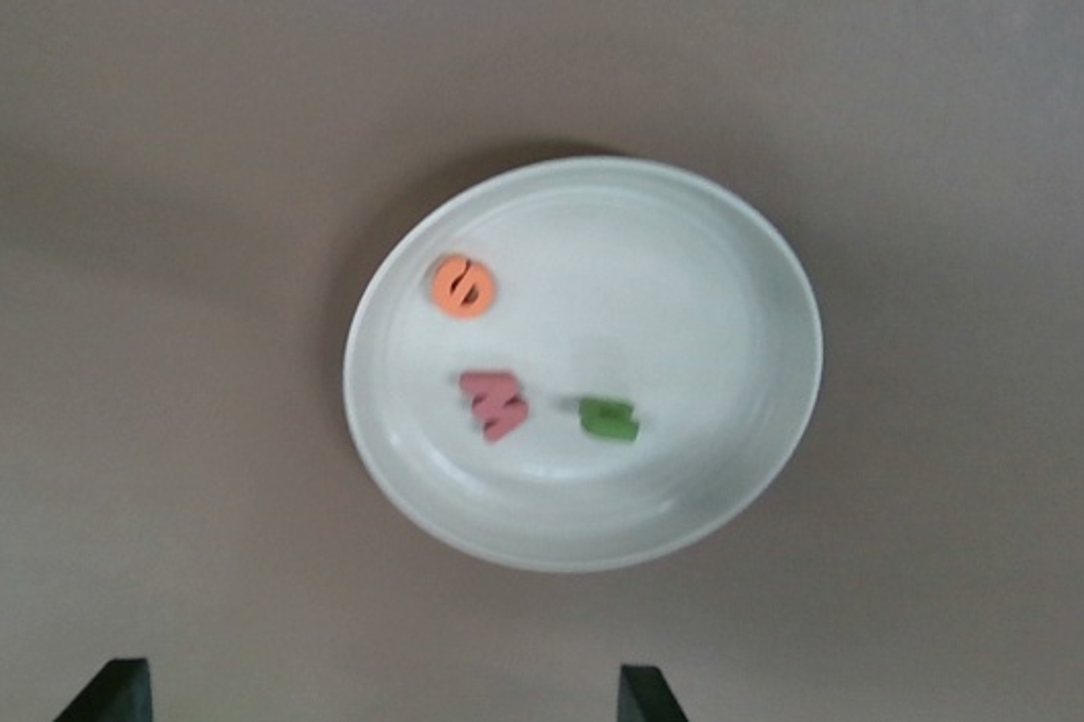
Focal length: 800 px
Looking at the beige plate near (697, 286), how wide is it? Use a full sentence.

The estimated width of the beige plate near (697, 286) is 19.6 centimeters.

